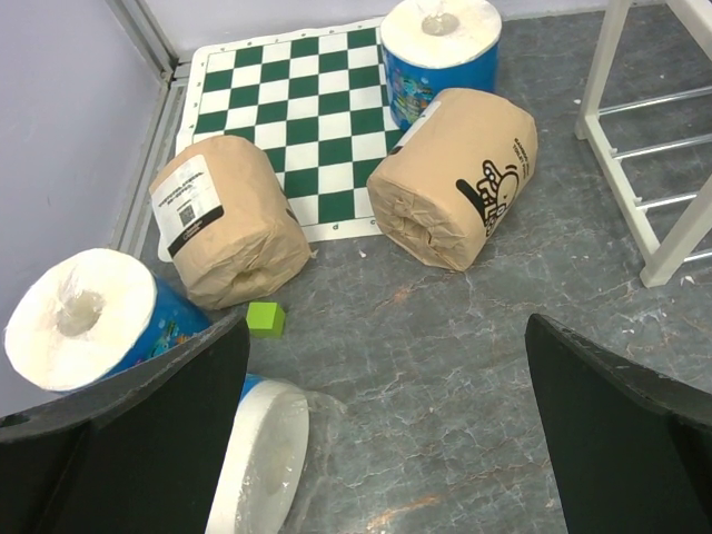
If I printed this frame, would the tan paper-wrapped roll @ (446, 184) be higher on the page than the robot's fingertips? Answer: yes
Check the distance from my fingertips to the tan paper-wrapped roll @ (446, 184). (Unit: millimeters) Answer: 231 millimeters
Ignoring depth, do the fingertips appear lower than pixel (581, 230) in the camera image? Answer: yes
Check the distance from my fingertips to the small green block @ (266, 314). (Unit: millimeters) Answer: 283 millimeters
